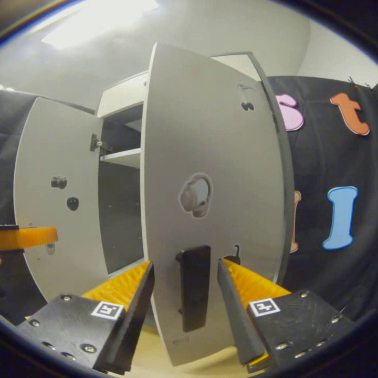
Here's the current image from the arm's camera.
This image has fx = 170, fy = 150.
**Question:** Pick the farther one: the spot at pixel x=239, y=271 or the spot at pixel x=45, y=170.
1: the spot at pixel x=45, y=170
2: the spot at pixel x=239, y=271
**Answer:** 1

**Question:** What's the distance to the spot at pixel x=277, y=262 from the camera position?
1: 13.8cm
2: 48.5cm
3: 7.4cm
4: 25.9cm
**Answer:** 4

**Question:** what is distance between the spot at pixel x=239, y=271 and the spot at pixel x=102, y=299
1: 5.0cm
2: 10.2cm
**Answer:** 2

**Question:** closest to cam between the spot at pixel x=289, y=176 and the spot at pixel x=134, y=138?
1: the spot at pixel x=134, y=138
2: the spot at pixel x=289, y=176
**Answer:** 2

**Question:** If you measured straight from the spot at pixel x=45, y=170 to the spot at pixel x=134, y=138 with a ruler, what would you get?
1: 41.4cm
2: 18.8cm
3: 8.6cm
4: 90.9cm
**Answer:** 1

